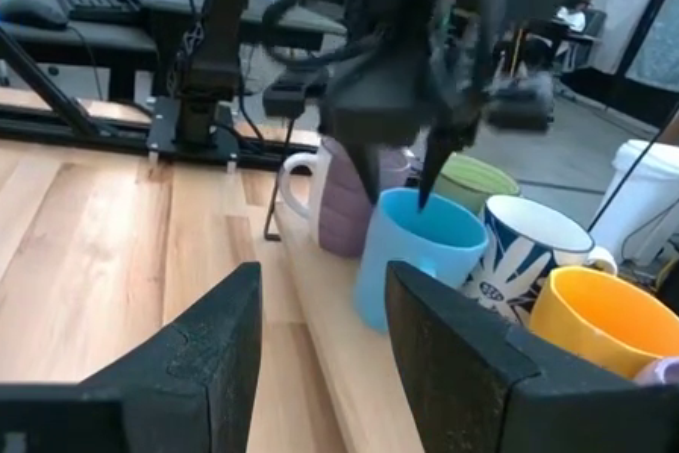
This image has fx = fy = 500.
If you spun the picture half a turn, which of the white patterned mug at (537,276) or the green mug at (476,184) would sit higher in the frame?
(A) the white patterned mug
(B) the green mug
A
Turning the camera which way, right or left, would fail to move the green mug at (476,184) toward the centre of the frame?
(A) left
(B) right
A
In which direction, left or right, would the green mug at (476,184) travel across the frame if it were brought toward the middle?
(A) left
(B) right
A
